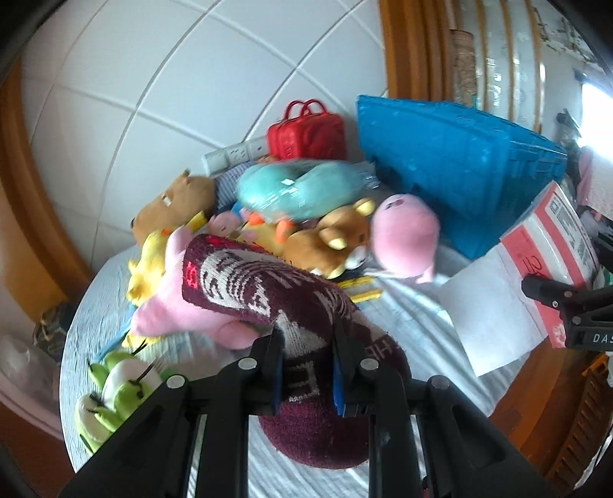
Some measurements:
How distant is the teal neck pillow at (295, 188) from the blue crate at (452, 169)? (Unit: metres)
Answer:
0.312 m
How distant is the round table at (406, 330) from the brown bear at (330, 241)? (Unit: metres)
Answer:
0.196 m
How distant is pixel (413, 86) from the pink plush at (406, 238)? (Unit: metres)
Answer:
0.966 m
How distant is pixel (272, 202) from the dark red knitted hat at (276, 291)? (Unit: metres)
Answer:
0.307 m
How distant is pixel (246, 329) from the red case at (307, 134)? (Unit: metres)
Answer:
0.573 m
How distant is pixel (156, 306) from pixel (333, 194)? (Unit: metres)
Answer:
0.355 m
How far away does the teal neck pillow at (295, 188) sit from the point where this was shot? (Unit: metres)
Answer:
0.394 m
